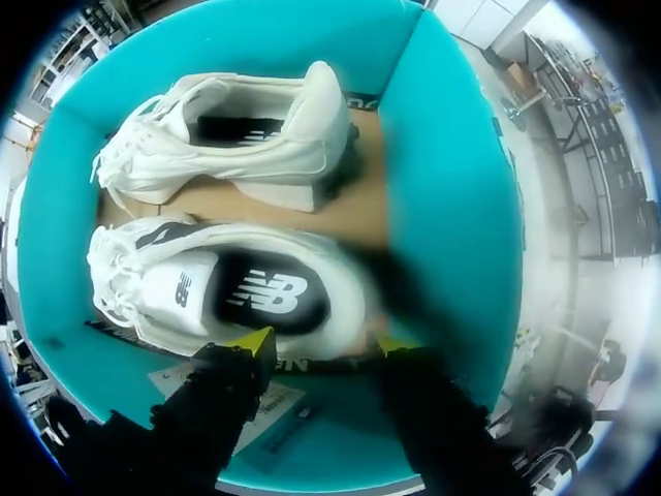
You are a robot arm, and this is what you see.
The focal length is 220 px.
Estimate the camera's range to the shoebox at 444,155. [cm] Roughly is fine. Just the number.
10
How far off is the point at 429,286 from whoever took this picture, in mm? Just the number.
131
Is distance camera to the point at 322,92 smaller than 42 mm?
No
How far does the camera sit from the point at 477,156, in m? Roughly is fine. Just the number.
0.08
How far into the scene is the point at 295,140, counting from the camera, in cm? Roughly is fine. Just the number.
11
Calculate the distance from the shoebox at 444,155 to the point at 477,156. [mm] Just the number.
30
